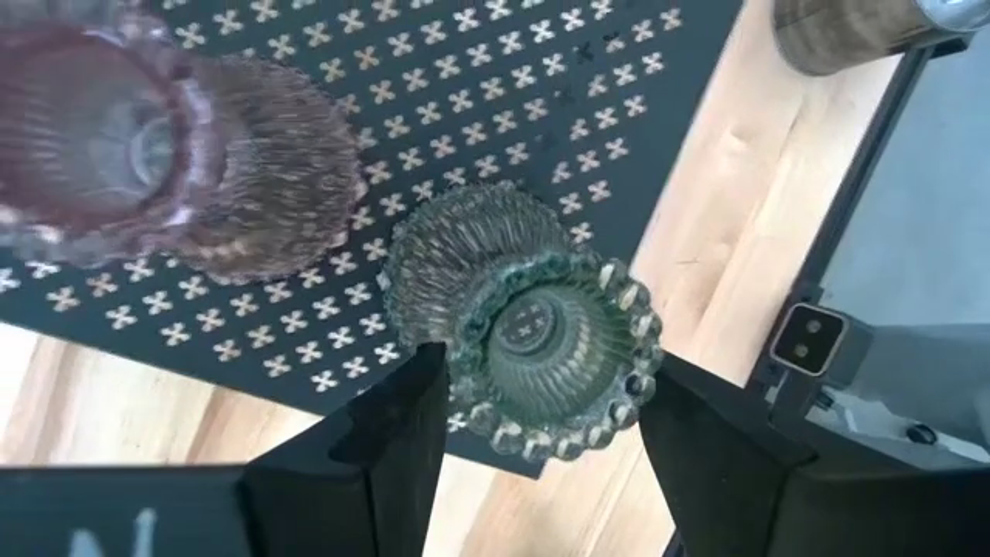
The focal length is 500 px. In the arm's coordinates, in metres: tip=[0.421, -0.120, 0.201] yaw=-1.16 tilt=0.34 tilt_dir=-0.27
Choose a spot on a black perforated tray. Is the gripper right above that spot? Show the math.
Black perforated tray: at (464, 95)
Where the gripper would land: (545, 370)
Error right in the image ≈ -0.008 m
Error up in the image ≈ 0.076 m
Image right, in the arm's axes = (cos(yaw), sin(yaw)) = (cos(-1.16), sin(-1.16)) = (0.399, -0.917)
Image up, in the arm's axes = (-sin(yaw), cos(yaw)) = (0.917, 0.399)
Move = error right · image right + error up · image up = -0.008 · (0.399, -0.917) + 0.076 · (0.917, 0.399) = (0.067, 0.038) m
New position = tip + move = (0.421, -0.120) + (0.067, 0.038) = (0.488, -0.082) m
Distance to move = √(0.067² + 0.038²) = 0.077 m
Lined up (within 0.02 m)? 0.077 ≥ 0.02, so no
